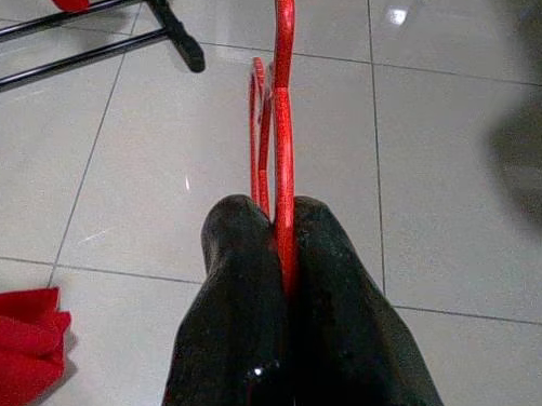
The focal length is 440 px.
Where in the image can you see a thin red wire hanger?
(281,98)

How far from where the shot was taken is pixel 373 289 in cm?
6.7

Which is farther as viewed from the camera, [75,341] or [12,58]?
[12,58]

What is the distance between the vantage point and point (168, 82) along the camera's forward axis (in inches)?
33.15

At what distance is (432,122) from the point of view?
862 mm

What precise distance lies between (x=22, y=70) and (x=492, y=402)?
996mm

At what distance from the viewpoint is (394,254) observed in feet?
2.410

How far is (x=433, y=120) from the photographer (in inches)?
34.02

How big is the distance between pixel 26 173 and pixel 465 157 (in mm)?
804

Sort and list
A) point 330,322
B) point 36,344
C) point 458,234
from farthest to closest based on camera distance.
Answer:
point 458,234, point 36,344, point 330,322

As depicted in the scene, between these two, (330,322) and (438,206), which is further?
(438,206)

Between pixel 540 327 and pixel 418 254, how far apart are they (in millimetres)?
210

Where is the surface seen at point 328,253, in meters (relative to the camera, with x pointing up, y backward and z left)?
(-0.008, -0.071, -0.009)

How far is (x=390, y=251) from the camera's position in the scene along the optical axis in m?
0.737

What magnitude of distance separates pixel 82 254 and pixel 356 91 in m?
0.597

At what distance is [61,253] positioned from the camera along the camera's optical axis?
672 mm

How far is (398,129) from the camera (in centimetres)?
84.7

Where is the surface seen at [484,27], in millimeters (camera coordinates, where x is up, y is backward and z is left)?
(392, -983, -473)
